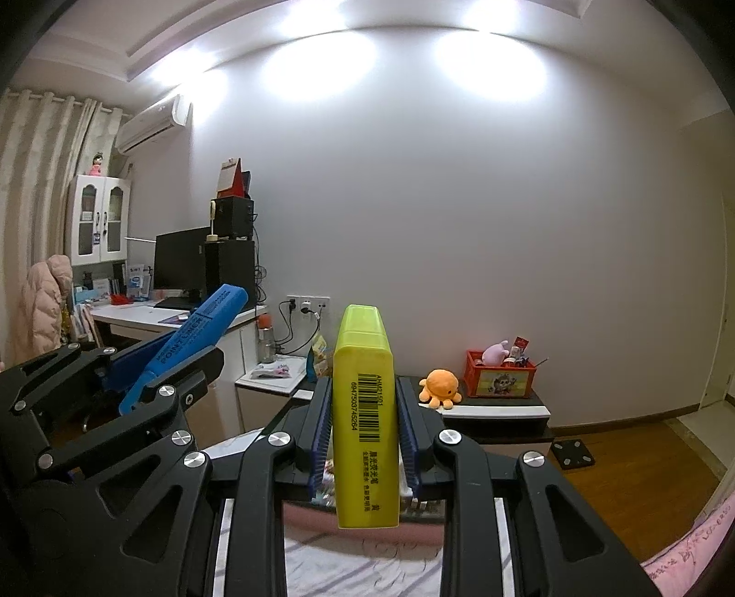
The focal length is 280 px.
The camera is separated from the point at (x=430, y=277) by 1.36 metres.
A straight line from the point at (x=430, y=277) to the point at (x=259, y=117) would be 1.39 metres long.
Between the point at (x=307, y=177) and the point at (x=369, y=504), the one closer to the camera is the point at (x=369, y=504).
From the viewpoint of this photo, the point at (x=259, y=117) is 1.33 metres away.
